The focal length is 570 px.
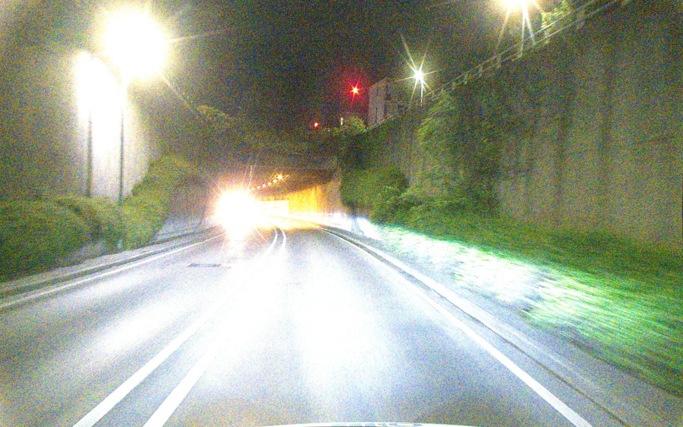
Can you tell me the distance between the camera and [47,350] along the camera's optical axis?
18.9 feet

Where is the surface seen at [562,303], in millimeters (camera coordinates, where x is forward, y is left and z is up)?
(6721, -2527, -1046)

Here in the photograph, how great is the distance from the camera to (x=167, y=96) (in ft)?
90.0

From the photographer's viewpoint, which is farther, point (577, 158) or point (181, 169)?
point (181, 169)

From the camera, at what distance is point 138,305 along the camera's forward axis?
8.69 m

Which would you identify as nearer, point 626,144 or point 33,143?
point 626,144

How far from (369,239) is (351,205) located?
9.83 metres

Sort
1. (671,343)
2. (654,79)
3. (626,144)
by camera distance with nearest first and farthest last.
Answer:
(671,343) < (654,79) < (626,144)

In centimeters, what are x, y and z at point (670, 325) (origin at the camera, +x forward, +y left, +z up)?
(488, -275, -94)

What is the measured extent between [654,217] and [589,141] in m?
2.26

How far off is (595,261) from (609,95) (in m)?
3.49

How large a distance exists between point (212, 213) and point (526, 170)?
30838 millimetres

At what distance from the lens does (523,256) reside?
323 inches

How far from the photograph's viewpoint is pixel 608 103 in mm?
8797

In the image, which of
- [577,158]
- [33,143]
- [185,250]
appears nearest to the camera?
[577,158]

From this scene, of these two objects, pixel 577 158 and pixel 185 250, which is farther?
pixel 185 250

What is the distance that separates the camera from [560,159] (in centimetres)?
1047

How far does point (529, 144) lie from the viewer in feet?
39.3

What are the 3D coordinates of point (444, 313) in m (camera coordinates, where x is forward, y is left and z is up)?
(8.56, -1.46, -1.47)

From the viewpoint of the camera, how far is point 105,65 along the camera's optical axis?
1883cm

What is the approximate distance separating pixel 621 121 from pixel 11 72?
12.6 meters

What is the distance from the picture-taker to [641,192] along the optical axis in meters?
7.73

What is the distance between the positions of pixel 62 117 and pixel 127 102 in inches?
233
